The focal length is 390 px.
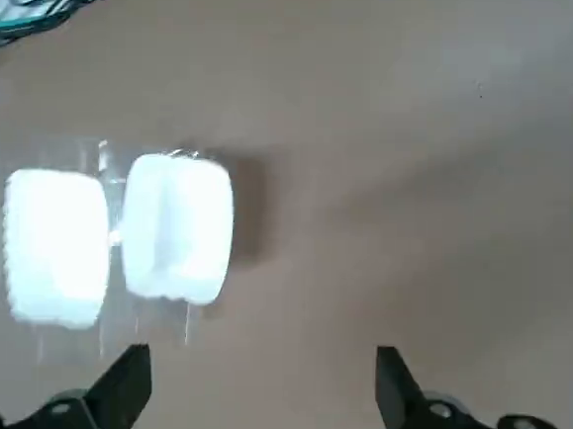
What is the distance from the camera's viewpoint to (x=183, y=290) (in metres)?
0.430

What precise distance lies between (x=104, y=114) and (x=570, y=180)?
60.0 centimetres

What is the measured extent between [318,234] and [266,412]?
27.0 centimetres

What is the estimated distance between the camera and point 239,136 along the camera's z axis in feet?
1.634

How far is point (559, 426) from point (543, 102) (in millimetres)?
432

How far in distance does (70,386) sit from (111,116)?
39.9cm

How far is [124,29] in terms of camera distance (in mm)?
492

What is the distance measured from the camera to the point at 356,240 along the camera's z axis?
503 mm

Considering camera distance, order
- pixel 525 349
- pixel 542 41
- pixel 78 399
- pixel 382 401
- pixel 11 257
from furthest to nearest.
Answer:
pixel 525 349, pixel 542 41, pixel 11 257, pixel 382 401, pixel 78 399

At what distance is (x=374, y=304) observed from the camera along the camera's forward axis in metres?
0.511

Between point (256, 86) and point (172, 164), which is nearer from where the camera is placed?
point (172, 164)

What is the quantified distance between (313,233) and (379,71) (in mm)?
218

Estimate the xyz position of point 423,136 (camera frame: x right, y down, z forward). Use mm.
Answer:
(171, -97, 482)

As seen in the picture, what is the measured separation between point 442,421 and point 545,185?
491mm

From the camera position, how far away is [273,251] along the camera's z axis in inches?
20.16

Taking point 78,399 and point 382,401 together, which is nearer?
point 78,399

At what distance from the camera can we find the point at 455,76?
0.472 metres

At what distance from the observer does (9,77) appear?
509 mm

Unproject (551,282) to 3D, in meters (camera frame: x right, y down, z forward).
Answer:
(0.343, 0.088, 0.491)

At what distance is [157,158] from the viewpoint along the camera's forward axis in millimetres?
411

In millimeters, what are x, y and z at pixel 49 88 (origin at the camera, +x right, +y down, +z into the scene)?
(-312, -166, 507)

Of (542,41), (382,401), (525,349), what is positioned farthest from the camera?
(525,349)

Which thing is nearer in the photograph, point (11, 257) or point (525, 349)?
point (11, 257)
